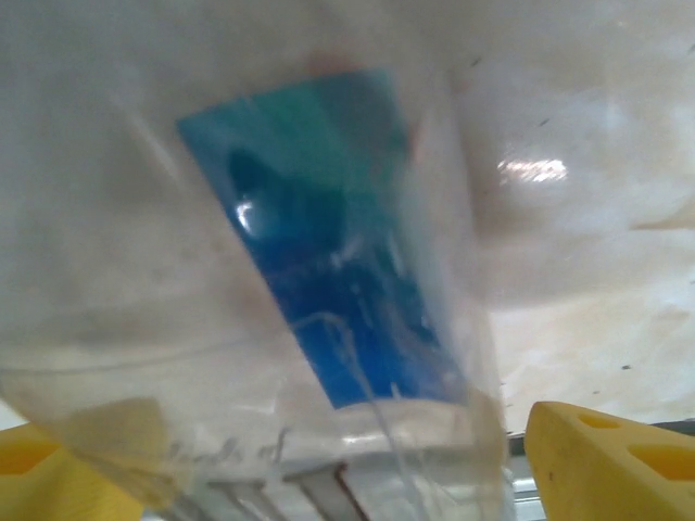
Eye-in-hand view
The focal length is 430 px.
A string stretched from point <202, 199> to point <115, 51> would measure 3 centimeters.
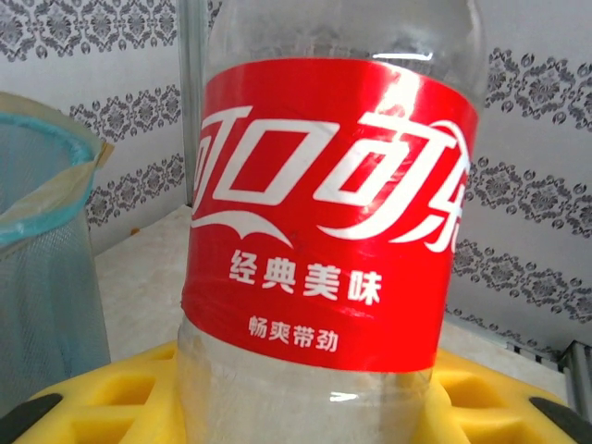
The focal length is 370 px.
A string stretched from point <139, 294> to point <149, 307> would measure 3 centimeters.
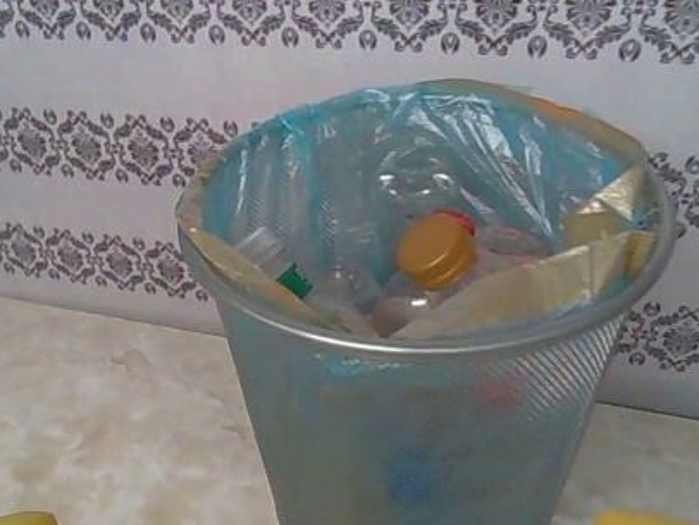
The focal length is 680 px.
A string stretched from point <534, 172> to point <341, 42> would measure 17 centimeters.
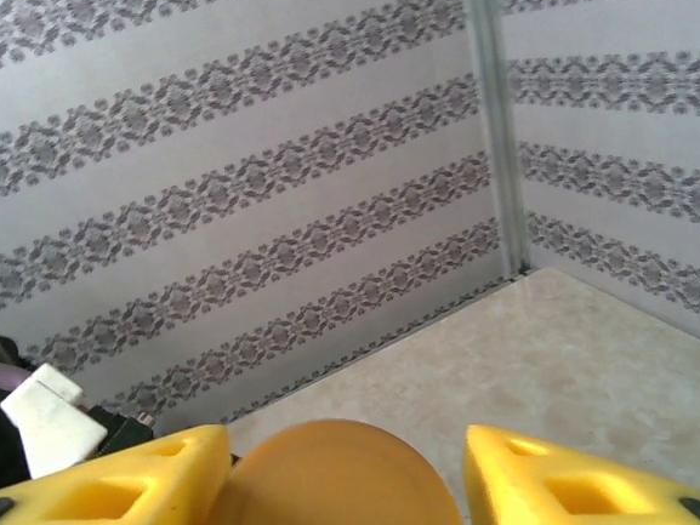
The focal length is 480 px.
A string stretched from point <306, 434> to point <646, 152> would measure 68 centimeters.
